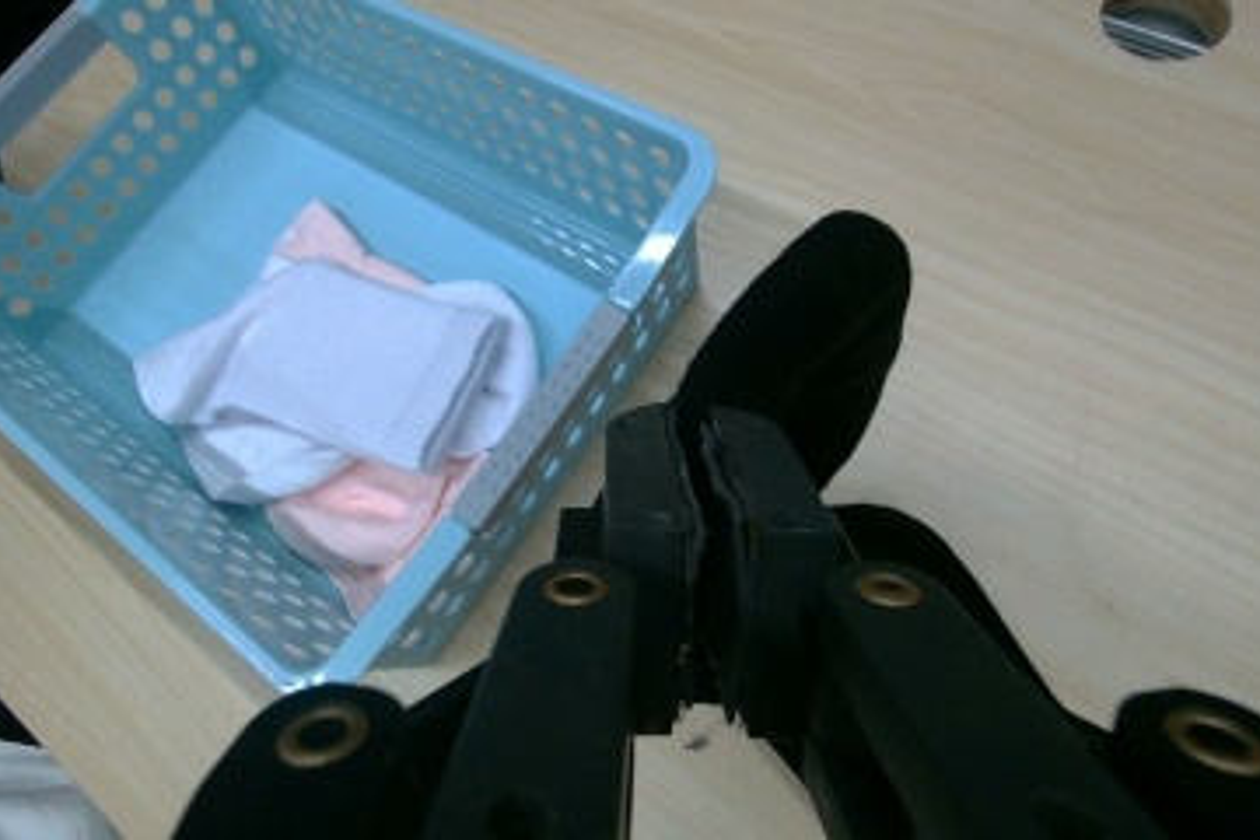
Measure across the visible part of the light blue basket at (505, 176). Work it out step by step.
Actual size ≈ 20.8 cm
Opposite edges: (85, 506), (510, 50)
Size in pixels = √((510 - 85)² + (506 - 50)²) = 623 px
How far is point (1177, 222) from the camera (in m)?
0.29
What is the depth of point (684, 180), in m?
0.24
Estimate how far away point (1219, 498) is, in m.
0.26
